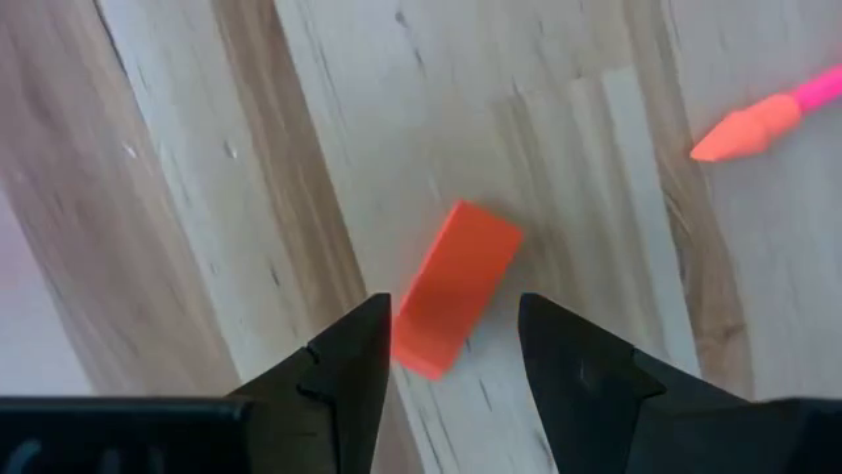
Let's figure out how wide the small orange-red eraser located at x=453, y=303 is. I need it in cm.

~2.1 centimetres

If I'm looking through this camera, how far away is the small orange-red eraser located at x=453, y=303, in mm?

~119 millimetres

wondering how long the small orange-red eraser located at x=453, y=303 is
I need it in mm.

~50 millimetres

